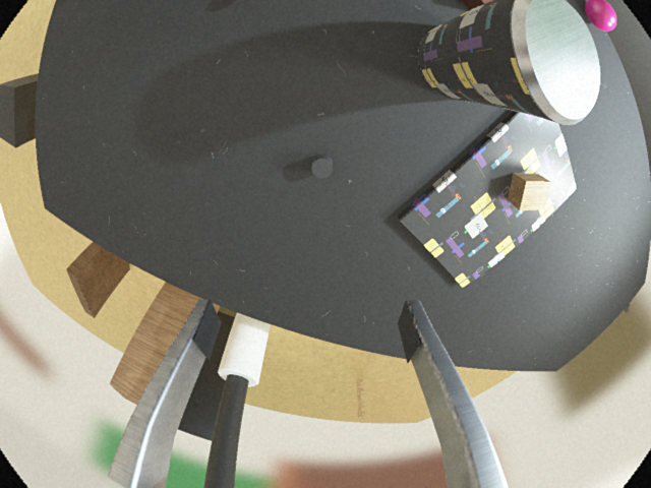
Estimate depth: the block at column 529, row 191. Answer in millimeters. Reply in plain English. Estimated at 165 millimetres.
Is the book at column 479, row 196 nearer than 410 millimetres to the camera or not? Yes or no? yes
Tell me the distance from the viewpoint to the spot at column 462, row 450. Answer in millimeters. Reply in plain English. Roughly 55 millimetres.
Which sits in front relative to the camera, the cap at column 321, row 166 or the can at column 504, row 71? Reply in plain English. The can, it seems.
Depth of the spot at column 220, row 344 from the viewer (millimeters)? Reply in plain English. Around 1523 millimetres.
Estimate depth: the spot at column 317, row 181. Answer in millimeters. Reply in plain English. 206 millimetres from the camera.
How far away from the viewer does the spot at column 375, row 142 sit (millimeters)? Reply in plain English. Estimated at 184 millimetres.
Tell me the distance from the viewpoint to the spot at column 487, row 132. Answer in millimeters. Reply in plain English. Estimated at 168 millimetres.
